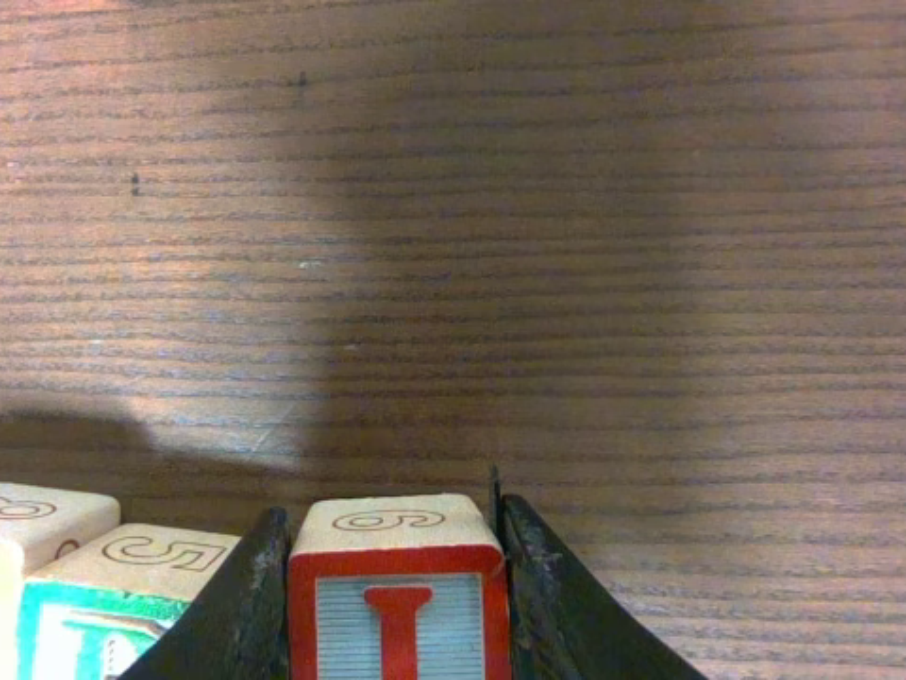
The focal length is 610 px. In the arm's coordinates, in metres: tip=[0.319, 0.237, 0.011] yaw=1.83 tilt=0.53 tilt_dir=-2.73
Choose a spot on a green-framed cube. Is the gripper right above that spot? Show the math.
Green-framed cube: at (99, 605)
Where the gripper would land: (383, 562)
Gap right in the image: about -0.040 m
Gap up in the image: about -0.004 m
Image right, in the arm's axes = (cos(yaw), sin(yaw)) = (cos(1.83), sin(1.83)) = (-0.256, 0.967)
Image up, in the arm's axes = (-sin(yaw), cos(yaw)) = (-0.967, -0.256)
Move = gap right * image right + gap up * image up = -0.040 * (-0.256, 0.967) + (-0.004) * (-0.967, -0.256) = (0.014, -0.038) m
New position = tip + move = (0.319, 0.237) + (0.014, -0.038) = (0.333, 0.199) m
Length of the move = sqrt(0.014^2 + (-0.038)^2) = 0.040 m
Lined up (within 0.02 m)? 0.040 >= 0.02, so no
